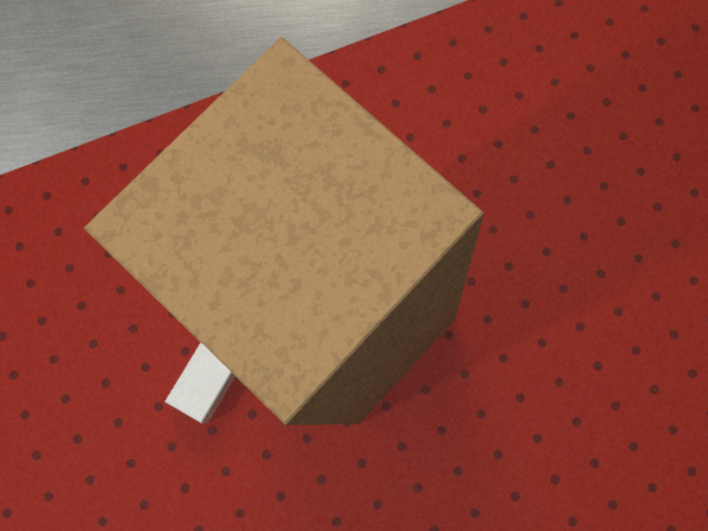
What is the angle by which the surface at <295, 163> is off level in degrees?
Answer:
About 0 deg.
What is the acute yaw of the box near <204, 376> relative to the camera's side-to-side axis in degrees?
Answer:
About 60 deg.
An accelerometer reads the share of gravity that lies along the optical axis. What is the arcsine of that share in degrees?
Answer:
About 77 deg.
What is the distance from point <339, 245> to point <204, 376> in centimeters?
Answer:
About 27 cm.
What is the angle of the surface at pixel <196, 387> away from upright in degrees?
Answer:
About 90 deg.
